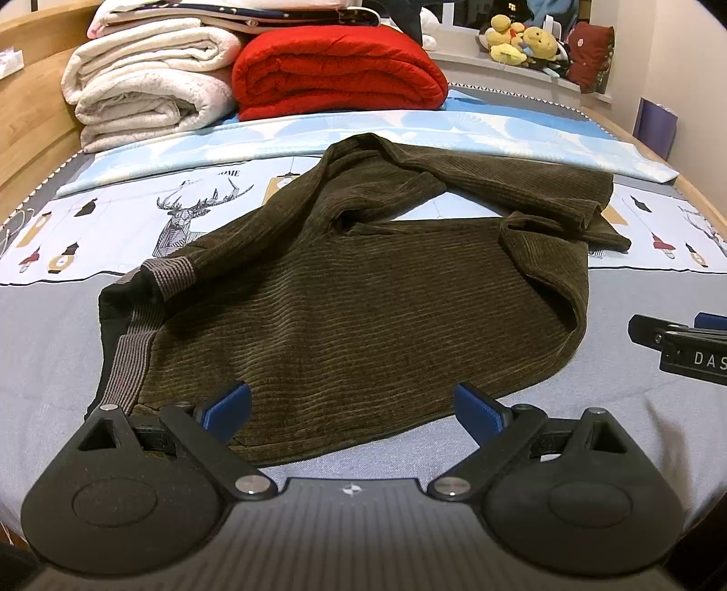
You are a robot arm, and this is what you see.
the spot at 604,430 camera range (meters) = 0.07
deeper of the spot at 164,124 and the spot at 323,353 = spot at 164,124
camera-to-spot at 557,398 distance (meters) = 0.27
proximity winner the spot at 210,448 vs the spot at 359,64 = spot at 210,448
